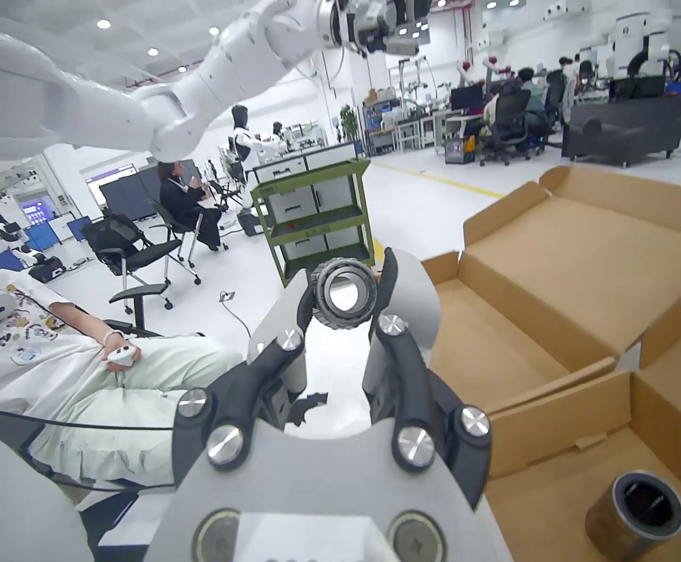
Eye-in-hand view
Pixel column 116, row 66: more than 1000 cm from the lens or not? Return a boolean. False
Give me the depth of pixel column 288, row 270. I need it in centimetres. About 185.8 cm.
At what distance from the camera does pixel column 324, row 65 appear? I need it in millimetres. About 5235 mm.
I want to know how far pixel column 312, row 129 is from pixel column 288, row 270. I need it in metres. About 4.597 m.
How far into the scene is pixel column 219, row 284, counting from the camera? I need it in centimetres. About 225.1 cm.
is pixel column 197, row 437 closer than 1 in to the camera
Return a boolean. False
